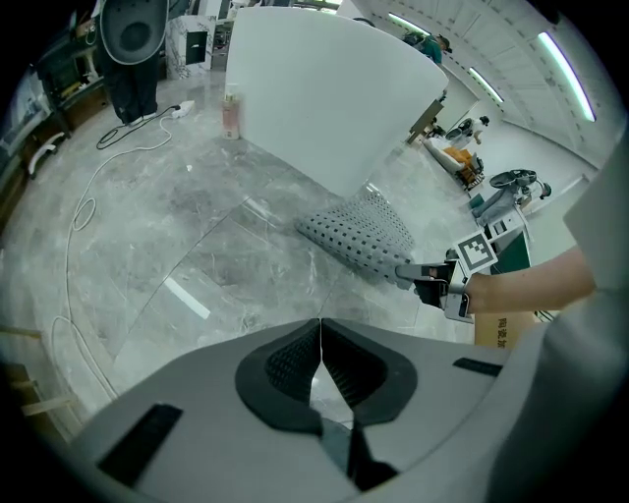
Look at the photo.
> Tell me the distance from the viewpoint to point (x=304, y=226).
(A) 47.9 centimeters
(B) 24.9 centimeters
A
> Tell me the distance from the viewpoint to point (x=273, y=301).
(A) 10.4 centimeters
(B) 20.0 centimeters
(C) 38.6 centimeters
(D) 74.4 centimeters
C
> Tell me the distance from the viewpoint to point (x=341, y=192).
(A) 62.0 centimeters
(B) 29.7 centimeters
A
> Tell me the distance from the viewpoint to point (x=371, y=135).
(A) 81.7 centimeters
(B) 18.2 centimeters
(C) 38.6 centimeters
C
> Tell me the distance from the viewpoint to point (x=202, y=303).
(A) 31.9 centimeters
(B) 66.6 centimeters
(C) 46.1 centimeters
A
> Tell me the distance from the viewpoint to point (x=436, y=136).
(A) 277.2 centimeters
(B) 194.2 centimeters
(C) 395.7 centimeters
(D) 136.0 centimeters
C
